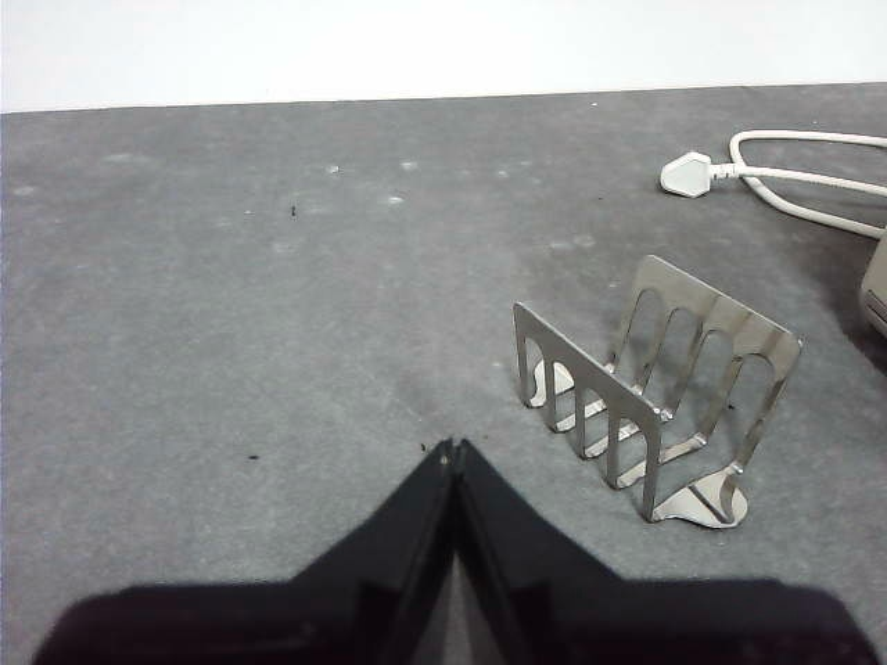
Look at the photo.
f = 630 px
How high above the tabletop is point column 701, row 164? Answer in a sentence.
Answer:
Measured up from the tabletop, point column 701, row 164 is at 2.2 cm.
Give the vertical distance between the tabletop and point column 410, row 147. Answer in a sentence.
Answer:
Measured up from the tabletop, point column 410, row 147 is at 0.0 cm.
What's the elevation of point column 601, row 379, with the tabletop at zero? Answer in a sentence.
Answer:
Point column 601, row 379 is 5.5 cm above the tabletop.
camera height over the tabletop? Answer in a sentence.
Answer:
The lens's height over the tabletop is 20.5 cm.
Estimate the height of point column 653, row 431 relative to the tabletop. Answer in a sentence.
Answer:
Point column 653, row 431 is 5.0 cm above the tabletop.
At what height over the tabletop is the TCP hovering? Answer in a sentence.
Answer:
To bring its tips level with the tabletop, the hand must descend 10.4 cm.
